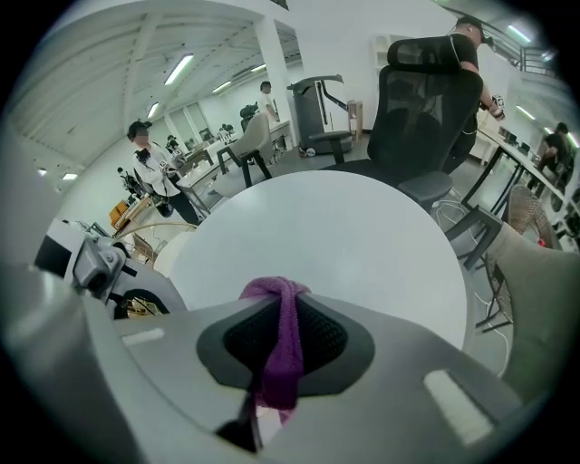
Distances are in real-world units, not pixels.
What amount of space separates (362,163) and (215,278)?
906 mm

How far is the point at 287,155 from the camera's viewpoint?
2.233 meters

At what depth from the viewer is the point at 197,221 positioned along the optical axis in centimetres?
165.1

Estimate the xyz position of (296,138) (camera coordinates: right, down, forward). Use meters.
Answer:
(0.102, -1.604, 2.254)

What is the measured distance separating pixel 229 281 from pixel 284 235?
11.9cm

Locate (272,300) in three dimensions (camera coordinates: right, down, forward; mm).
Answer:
(-14, 55, 93)

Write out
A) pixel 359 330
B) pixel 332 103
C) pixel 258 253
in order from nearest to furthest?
pixel 359 330
pixel 258 253
pixel 332 103

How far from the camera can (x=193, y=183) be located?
1131mm

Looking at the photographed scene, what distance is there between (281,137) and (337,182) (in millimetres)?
2542

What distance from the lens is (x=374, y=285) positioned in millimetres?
151

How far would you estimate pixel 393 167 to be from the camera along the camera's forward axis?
63.4 cm

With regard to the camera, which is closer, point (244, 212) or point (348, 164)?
point (244, 212)

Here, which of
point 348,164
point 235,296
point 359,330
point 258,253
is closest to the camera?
point 359,330

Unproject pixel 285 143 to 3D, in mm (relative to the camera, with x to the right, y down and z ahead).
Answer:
(-119, -1590, 2412)

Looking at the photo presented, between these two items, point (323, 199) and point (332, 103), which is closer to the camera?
point (323, 199)

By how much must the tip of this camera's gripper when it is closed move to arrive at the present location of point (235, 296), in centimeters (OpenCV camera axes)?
(-7.7, 5.3, 7.8)

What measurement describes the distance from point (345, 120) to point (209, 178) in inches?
73.20

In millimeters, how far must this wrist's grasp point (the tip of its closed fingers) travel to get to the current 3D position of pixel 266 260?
111

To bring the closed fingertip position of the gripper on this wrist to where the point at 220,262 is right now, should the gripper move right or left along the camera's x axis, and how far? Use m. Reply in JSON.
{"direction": "left", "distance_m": 0.121}

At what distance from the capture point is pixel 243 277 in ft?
0.665

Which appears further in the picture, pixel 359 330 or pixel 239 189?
pixel 239 189

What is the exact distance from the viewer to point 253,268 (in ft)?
0.686

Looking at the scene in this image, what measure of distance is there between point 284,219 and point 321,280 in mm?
131

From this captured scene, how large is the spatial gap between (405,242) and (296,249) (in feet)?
0.553

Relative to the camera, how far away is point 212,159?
4.197 feet

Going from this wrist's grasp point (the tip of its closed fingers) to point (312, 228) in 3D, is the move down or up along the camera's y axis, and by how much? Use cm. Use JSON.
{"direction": "up", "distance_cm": 4.9}

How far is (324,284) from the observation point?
17.0 cm
